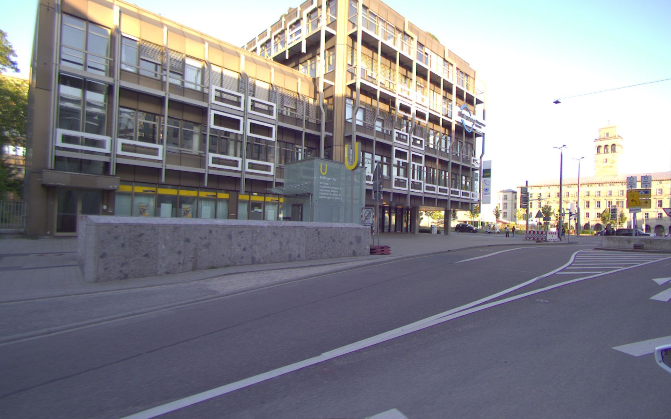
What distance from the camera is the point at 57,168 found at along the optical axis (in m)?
17.6

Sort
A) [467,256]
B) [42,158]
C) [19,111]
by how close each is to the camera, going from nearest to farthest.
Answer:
[467,256], [42,158], [19,111]

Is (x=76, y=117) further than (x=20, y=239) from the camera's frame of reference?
Yes

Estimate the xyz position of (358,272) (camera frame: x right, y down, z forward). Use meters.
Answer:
(0.50, 1.45, 8.53)

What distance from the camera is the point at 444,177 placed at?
132 feet

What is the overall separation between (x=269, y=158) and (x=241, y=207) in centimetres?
483

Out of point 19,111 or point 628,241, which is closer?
point 628,241

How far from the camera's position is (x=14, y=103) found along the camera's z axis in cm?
4065

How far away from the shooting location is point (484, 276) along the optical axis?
26.7 ft

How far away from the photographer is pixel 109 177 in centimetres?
1787

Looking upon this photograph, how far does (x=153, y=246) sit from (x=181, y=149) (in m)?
15.3

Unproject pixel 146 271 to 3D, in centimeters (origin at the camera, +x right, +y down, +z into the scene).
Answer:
(-450, 135, 809)

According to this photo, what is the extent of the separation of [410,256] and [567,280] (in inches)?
205

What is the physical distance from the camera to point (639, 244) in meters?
22.4

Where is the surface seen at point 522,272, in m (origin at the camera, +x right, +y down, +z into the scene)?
(4.73, 1.50, 8.81)

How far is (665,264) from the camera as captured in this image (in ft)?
39.7

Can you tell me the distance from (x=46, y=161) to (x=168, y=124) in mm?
6703

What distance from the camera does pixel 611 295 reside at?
6349 millimetres

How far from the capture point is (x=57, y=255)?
11.3m

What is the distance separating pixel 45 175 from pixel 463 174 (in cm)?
3965

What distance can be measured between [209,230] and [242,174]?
1489 centimetres

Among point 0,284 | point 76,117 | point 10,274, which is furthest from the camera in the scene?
point 76,117

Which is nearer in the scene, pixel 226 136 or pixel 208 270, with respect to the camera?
pixel 208 270
